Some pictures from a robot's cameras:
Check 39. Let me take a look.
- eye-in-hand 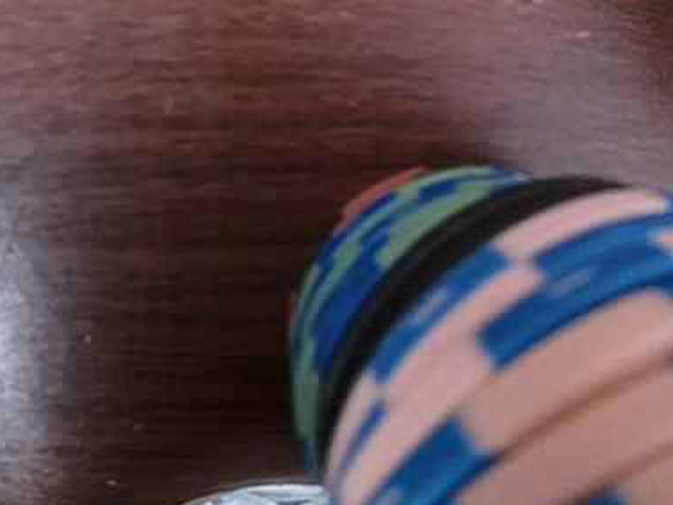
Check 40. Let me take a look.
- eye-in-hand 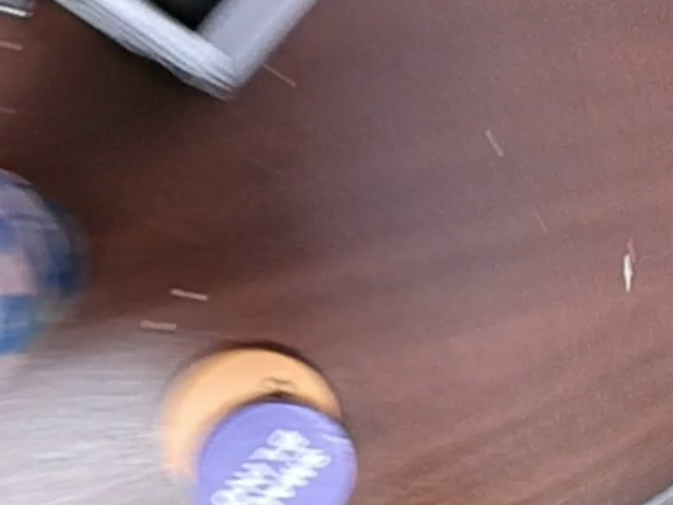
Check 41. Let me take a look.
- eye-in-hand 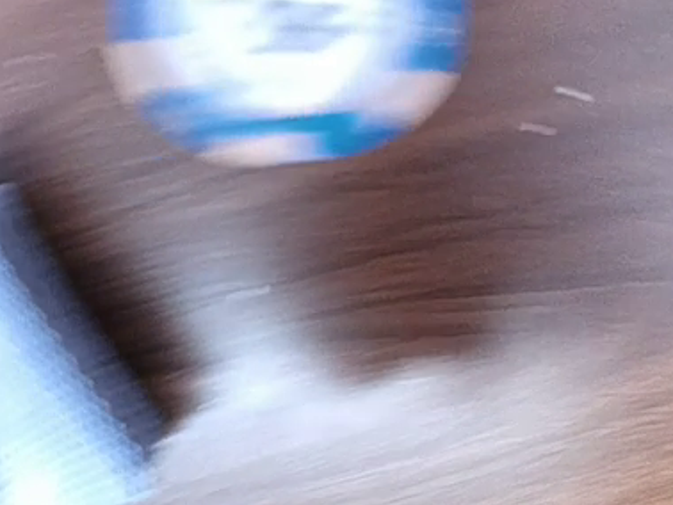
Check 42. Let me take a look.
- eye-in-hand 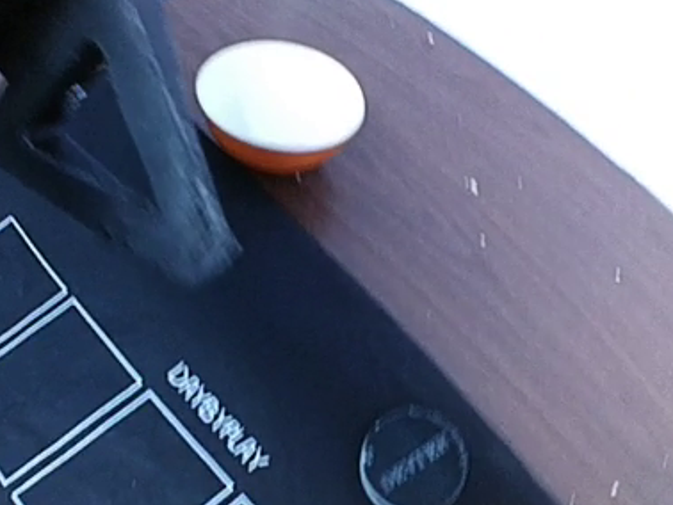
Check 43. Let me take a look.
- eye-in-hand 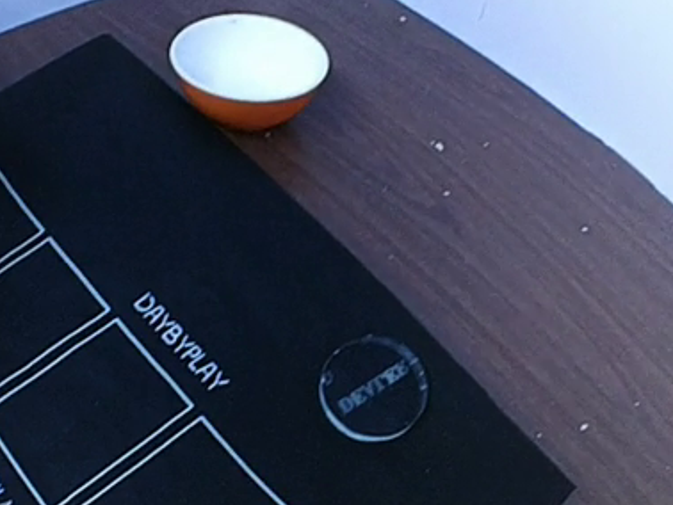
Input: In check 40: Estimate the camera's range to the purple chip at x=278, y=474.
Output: 15.8 cm
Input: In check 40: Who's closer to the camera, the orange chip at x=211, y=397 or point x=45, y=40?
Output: Point x=45, y=40
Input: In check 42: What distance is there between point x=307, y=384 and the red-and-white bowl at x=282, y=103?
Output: 22.7 cm
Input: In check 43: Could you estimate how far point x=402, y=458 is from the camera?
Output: 31.0 cm
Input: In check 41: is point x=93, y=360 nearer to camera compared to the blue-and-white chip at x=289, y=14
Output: Nope
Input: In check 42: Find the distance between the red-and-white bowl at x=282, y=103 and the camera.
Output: 45.9 cm
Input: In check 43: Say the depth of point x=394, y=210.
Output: 43.6 cm
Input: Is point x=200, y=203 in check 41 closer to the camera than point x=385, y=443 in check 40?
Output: Yep
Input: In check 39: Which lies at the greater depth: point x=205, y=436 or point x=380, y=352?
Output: Point x=205, y=436
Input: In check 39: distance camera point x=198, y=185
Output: 6.4 cm
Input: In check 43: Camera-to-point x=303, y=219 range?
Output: 40.4 cm
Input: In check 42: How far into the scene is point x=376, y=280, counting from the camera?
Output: 40.0 cm
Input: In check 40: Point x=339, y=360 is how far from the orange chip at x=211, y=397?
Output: 3.7 cm
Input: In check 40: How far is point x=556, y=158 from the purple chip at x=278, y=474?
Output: 12.5 cm
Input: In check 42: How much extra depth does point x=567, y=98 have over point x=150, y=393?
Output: 25.7 cm
